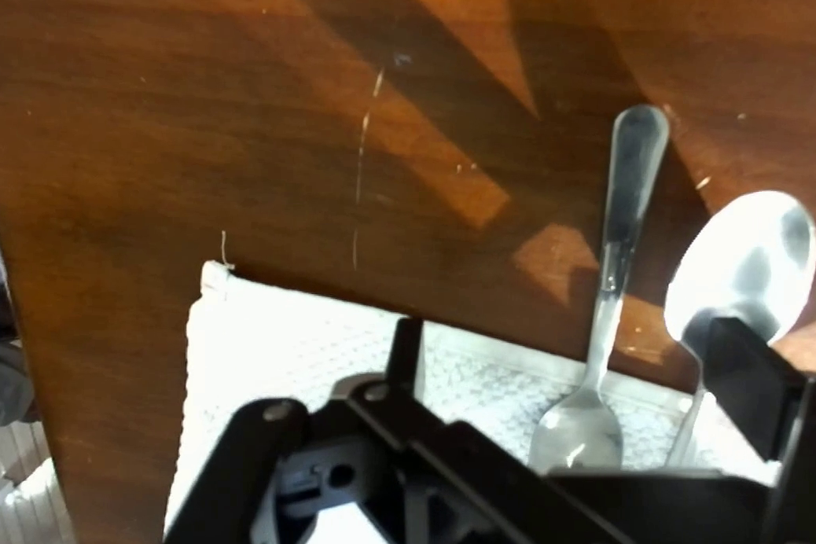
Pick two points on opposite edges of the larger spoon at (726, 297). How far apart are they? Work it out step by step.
Physical size: about 4.7 cm
Opposite edges: (681, 343), (810, 214)
Size in pixels = sqrt((810 - 681)^2 + (343 - 214)^2) = 182 px
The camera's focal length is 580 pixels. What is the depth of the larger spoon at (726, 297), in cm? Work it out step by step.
Distance from the camera = focal length * physical size / size in pixels = 580 * 4.7 / 182 = 15.0 cm
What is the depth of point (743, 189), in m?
0.152
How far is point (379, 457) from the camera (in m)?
0.108
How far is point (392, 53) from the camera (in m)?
0.150
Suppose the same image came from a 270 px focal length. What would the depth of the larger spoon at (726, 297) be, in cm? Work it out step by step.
Distance from the camera = focal length * physical size / size in pixels = 270 * 4.7 / 182 = 7.0 cm
